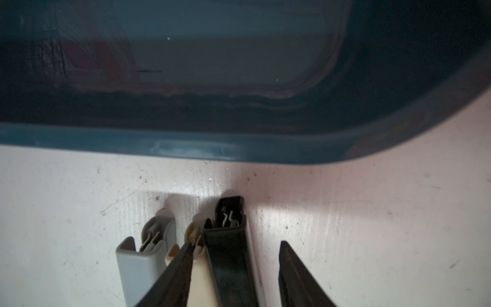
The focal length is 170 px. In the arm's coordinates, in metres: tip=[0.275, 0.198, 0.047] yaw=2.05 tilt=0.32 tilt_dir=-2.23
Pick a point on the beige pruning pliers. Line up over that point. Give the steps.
Beige pruning pliers: at (198, 279)
Spot straight below the gripper: (240, 244)
Offset right in the picture: about -0.027 m
Offset up in the picture: about -0.026 m
Picture right, in the arm's axes = (cos(yaw), sin(yaw)) = (cos(2.05), sin(2.05)) = (-0.461, 0.887)
Picture up, in the arm's axes = (-sin(yaw), cos(yaw)) = (-0.887, -0.461)
Move = offset right * picture right + offset up * picture up = -0.027 * (-0.461, 0.887) + (-0.026) * (-0.887, -0.461) = (0.036, -0.012) m
Goal = tip + move = (0.275, 0.198) + (0.036, -0.012) = (0.311, 0.186) m
Distance to move = sqrt(0.036^2 + (-0.012)^2) = 0.038 m
Already lined up (within 0.02 m)? 0.038 >= 0.02, so no
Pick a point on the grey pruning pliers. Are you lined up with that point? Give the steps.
Grey pruning pliers: at (138, 268)
Spot straight below the gripper: (240, 244)
Offset right in the picture: about -0.067 m
Offset up in the picture: about -0.022 m
Picture right, in the arm's axes = (cos(yaw), sin(yaw)) = (cos(2.05), sin(2.05)) = (-0.461, 0.887)
Picture up, in the arm's axes = (-sin(yaw), cos(yaw)) = (-0.887, -0.461)
Move = offset right * picture right + offset up * picture up = -0.067 * (-0.461, 0.887) + (-0.022) * (-0.887, -0.461) = (0.050, -0.049) m
Goal = tip + move = (0.275, 0.198) + (0.050, -0.049) = (0.325, 0.149) m
Distance to move = sqrt(0.050^2 + (-0.049)^2) = 0.070 m
Lined up (within 0.02 m)? 0.070 >= 0.02, so no
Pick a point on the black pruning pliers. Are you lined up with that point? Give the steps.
Black pruning pliers: at (231, 268)
Spot straight below the gripper: (240, 244)
Offset right in the picture: about -0.006 m
Offset up in the picture: about -0.016 m
Picture right, in the arm's axes = (cos(yaw), sin(yaw)) = (cos(2.05), sin(2.05)) = (-0.461, 0.887)
Picture up, in the arm's axes = (-sin(yaw), cos(yaw)) = (-0.887, -0.461)
Move = offset right * picture right + offset up * picture up = -0.006 * (-0.461, 0.887) + (-0.016) * (-0.887, -0.461) = (0.017, 0.002) m
Goal = tip + move = (0.275, 0.198) + (0.017, 0.002) = (0.292, 0.200) m
Distance to move = sqrt(0.017^2 + 0.002^2) = 0.017 m
Lined up (within 0.02 m)? 0.017 < 0.02, so yes
